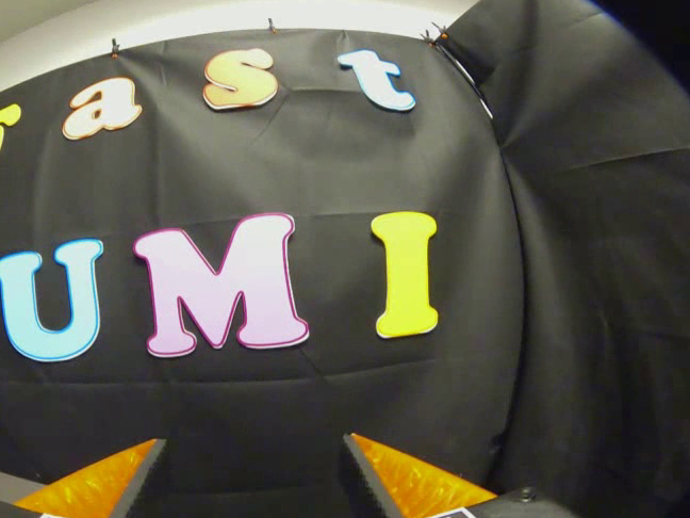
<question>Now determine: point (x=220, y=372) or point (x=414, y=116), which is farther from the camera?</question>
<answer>Point (x=414, y=116)</answer>
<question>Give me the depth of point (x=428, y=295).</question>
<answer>75.8 centimeters</answer>
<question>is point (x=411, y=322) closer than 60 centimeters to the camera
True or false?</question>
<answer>False</answer>
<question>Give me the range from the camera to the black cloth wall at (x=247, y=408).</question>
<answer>63.2 centimeters</answer>
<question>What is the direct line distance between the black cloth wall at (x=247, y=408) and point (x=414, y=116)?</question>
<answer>89.7 centimeters</answer>
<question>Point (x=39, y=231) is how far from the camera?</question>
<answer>57.7 centimeters</answer>
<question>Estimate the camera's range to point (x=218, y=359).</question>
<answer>63.8 centimeters</answer>
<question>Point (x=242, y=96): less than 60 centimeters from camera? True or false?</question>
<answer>False</answer>
